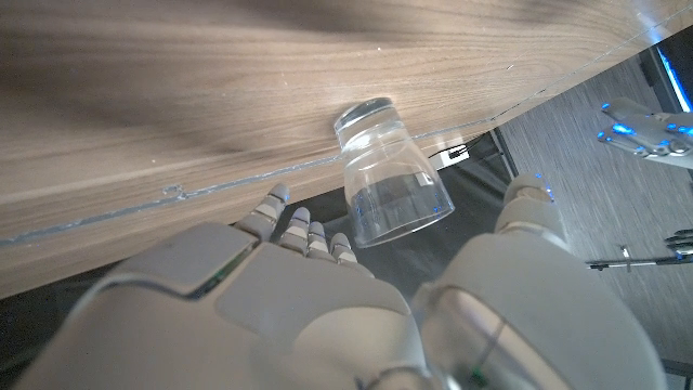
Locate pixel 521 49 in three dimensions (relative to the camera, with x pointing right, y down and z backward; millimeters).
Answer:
(155, -129, -218)

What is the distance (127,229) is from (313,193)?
0.319 meters

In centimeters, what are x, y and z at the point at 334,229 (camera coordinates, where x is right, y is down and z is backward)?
(-4.0, 5.7, -58.0)

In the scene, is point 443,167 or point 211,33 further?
point 443,167

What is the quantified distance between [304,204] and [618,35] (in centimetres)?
55.9

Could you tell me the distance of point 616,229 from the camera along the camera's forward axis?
1441 mm

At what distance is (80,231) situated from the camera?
0.216m

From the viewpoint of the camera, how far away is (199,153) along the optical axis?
0.170m

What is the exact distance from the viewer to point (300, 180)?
1.226 feet

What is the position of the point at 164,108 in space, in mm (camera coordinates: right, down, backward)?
(-89, -42, -114)

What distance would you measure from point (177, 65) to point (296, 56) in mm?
49

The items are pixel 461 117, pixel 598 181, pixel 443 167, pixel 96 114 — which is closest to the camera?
pixel 96 114

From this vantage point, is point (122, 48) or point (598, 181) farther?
point (598, 181)

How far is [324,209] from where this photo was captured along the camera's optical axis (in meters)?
0.584

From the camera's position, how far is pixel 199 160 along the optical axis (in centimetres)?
18.1

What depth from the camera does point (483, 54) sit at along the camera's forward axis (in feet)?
0.646

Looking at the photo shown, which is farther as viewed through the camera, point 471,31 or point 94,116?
point 471,31

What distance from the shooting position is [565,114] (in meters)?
1.487

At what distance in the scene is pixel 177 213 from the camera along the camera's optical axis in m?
0.284

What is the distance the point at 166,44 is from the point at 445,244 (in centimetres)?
74.7

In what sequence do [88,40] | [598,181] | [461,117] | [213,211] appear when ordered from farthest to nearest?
[598,181] → [461,117] → [213,211] → [88,40]

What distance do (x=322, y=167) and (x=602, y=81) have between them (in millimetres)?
1838

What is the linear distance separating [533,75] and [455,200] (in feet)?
1.639
